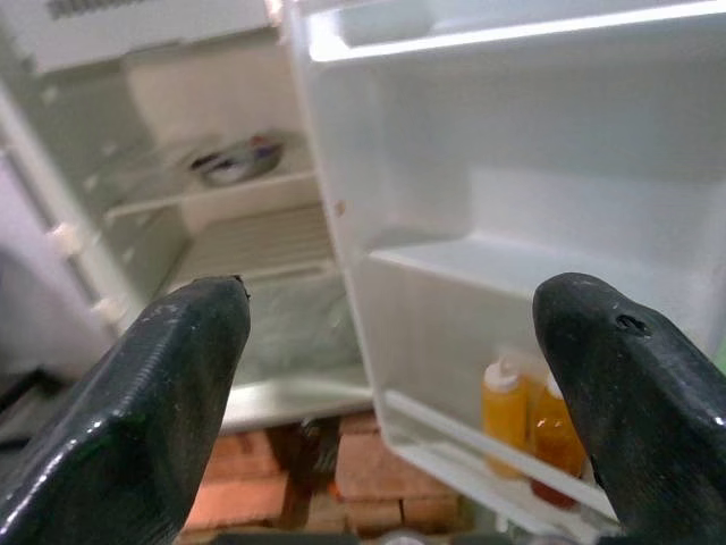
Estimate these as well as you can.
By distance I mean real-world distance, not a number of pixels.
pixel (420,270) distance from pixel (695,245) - 23.8 centimetres
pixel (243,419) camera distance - 86.6 centimetres
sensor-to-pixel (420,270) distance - 48.1 centimetres
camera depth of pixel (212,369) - 8.0 centimetres
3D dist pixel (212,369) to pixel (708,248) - 37.7 centimetres
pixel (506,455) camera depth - 54.5 centimetres
